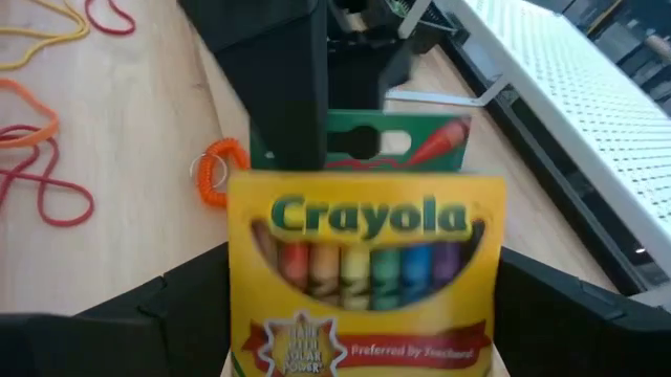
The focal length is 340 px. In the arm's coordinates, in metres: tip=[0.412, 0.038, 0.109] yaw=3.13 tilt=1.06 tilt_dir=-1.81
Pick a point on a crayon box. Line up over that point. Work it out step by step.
Crayon box: pixel (362, 266)
Going straight down, the gripper lands at: (365, 247)
Offset right in the image ≈ -0.011 m
Offset up in the image ≈ -0.016 m
Image right, in the arm's axes = (cos(yaw), sin(yaw)) = (cos(3.13), sin(3.13)) = (-1.000, 0.012)
Image up, in the arm's axes = (-sin(yaw), cos(yaw)) = (-0.012, -1.000)
Move = offset right × image right + offset up × image up = -0.011 × (-1.000, 0.012) + (-0.016) × (-0.012, -1.000) = (0.011, 0.016) m
Goal = tip + move = (0.412, 0.038) + (0.011, 0.016) = (0.423, 0.054) m
Length of the move = √(0.011² + 0.016²) = 0.019 m
Lined up to begin with (within 0.02 m)? 0.019 < 0.02, so yes
